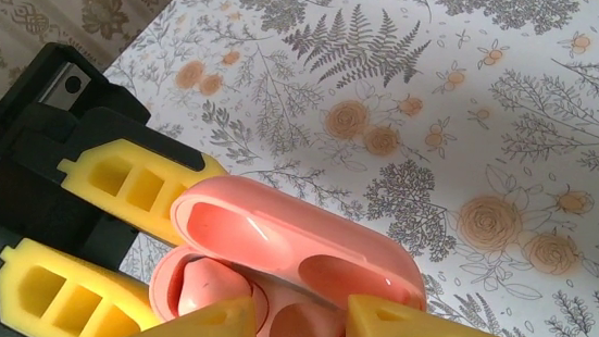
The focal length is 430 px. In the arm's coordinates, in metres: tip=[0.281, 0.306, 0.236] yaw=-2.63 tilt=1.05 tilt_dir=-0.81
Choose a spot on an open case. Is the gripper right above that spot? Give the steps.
Open case: at (276, 240)
Where the gripper would land: (314, 321)
Gap right in the picture ≈ -0.002 m
Gap up in the picture ≈ 0.014 m
Picture right, in the arm's axes = (cos(yaw), sin(yaw)) = (cos(-2.63), sin(-2.63)) = (-0.872, -0.490)
Picture up, in the arm's axes = (-sin(yaw), cos(yaw)) = (0.490, -0.872)
Move = gap right * picture right + gap up * picture up = -0.002 * (-0.872, -0.490) + 0.014 * (0.490, -0.872) = (0.009, -0.011) m
Goal = tip + move = (0.281, 0.306) + (0.009, -0.011) = (0.290, 0.295) m
Distance to move = sqrt(0.009^2 + (-0.011)^2) = 0.014 m
Lined up (within 0.02 m)? 0.014 < 0.02, so yes
